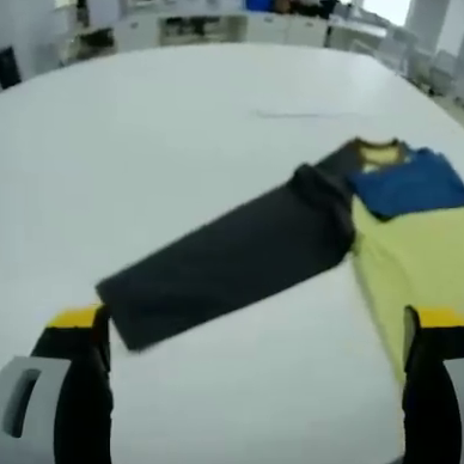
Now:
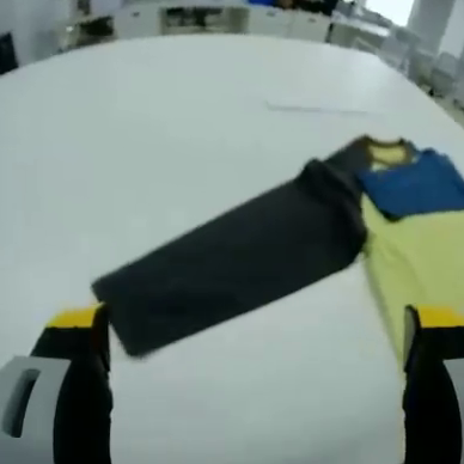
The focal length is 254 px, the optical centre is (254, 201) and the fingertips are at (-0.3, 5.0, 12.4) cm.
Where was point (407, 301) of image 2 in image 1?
[402, 301]
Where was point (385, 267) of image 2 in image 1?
[375, 267]
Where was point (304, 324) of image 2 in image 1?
[293, 322]
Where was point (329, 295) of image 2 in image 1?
[317, 294]
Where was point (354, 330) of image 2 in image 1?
[343, 328]
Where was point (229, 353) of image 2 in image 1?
[222, 348]
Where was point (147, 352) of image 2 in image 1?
[146, 346]
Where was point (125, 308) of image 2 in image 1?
[125, 306]
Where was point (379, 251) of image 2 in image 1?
[369, 251]
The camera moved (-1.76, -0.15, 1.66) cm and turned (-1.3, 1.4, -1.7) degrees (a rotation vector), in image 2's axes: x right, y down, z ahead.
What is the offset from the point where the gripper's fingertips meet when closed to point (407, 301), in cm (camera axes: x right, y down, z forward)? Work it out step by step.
Match in image 1: (402, 301)
Lens distortion: too large to triangulate
Estimated depth: about 23.5 cm
Right of the camera: about 17.4 cm
Down from the camera: about 11.5 cm
From the fingertips = (right, down, depth) - fingertips = (17.4, 11.5, 23.5) - (-0.3, 5.0, 12.4) = (17.7, 6.5, 11.1) cm
Between the fingers? no
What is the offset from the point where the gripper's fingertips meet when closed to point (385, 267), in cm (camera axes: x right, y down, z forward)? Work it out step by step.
Match in image 1: (375, 267)
Lens distortion: too large to triangulate
Estimated depth: about 26.0 cm
Right of the camera: about 15.2 cm
Down from the camera: about 7.7 cm
From the fingertips = (right, down, depth) - fingertips = (15.2, 7.7, 26.0) - (-0.3, 5.0, 12.4) = (15.5, 2.7, 13.6) cm
Between the fingers? no
